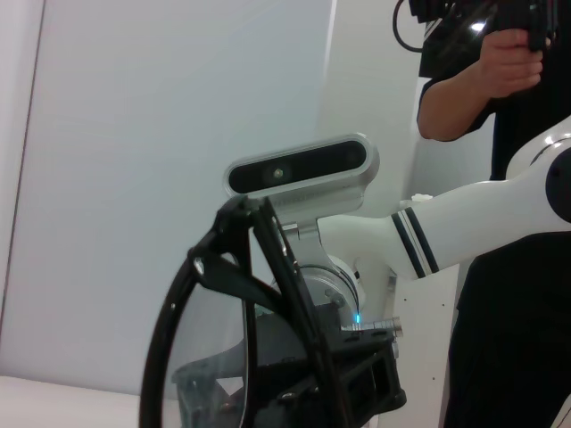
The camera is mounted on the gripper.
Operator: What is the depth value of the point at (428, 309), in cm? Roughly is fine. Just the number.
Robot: 175
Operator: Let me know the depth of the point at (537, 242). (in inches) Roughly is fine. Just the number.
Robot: 35
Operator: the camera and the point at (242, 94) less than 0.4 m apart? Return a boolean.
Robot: false
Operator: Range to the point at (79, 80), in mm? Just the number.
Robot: 761
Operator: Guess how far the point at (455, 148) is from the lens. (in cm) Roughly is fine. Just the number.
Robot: 203
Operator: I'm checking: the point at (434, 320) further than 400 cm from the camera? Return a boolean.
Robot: false
